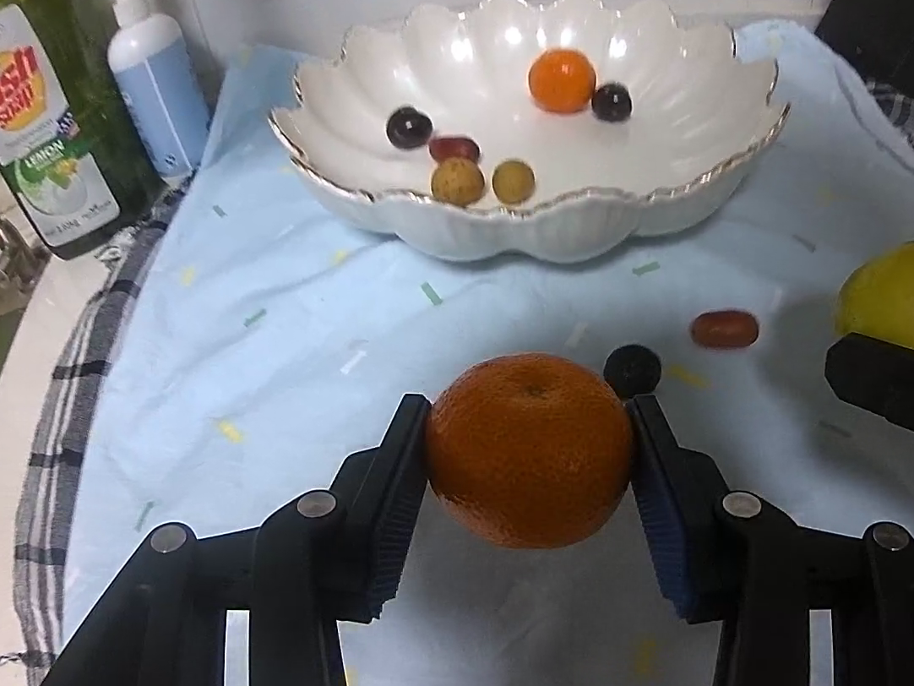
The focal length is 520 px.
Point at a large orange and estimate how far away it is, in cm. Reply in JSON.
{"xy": [530, 449], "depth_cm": 9.5}
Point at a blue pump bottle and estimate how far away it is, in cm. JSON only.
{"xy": [155, 81], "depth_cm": 27.3}
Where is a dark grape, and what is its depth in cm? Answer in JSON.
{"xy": [632, 368], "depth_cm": 19.6}
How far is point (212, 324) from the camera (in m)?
0.229
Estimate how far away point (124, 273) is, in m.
0.252
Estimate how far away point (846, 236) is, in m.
0.255
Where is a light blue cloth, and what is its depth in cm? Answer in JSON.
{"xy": [281, 343], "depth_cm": 22.2}
